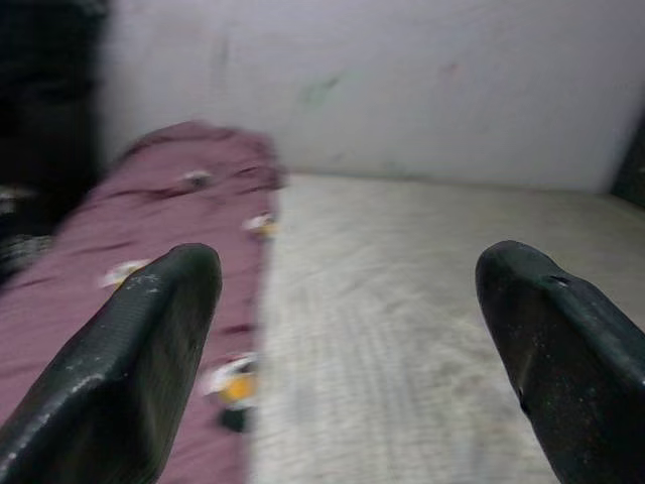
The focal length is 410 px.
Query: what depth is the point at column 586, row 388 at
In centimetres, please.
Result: 6.4 centimetres
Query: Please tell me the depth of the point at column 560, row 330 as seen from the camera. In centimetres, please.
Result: 7.0 centimetres
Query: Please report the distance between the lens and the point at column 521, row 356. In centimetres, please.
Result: 8.2 centimetres
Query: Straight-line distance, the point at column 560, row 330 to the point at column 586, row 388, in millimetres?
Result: 10 millimetres
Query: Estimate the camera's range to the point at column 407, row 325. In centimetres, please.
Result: 72.5 centimetres
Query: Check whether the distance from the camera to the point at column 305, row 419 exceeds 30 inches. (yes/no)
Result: no
